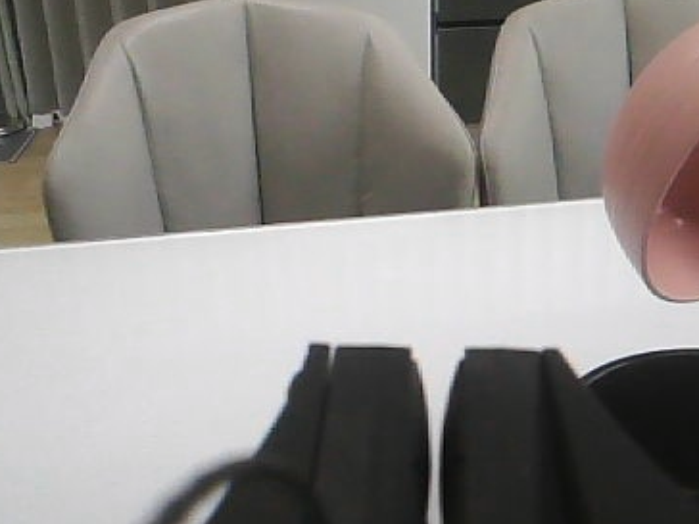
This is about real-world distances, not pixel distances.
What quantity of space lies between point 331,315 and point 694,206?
37.2 centimetres

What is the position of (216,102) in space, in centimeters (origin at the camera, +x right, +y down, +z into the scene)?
(-15.2, -18.2, 108.9)

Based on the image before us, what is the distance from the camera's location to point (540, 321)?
700mm

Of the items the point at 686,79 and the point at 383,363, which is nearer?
the point at 383,363

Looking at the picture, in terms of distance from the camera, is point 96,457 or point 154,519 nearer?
point 154,519

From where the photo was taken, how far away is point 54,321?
73.5cm

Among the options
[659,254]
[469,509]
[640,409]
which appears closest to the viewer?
[469,509]

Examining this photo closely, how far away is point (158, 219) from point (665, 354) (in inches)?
27.51

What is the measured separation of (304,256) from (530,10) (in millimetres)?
531

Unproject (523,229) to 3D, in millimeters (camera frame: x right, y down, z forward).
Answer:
(159, -30, 858)

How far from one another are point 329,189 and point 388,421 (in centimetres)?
102.1

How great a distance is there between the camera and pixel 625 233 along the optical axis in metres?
0.351

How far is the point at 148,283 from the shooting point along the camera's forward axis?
30.96 inches

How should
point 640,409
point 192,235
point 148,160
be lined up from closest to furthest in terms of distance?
point 640,409 → point 192,235 → point 148,160

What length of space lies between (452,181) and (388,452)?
38.42 inches

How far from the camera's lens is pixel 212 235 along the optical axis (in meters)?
0.872

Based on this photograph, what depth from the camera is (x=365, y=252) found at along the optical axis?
2.708 feet

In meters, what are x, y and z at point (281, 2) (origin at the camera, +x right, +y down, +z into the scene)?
(-0.081, -0.309, 1.123)

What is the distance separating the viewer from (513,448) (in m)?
0.097

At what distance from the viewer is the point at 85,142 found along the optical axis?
0.991 m

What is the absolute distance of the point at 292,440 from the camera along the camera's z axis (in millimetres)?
97

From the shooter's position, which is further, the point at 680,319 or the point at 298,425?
the point at 680,319

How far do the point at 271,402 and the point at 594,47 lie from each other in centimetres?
73.2
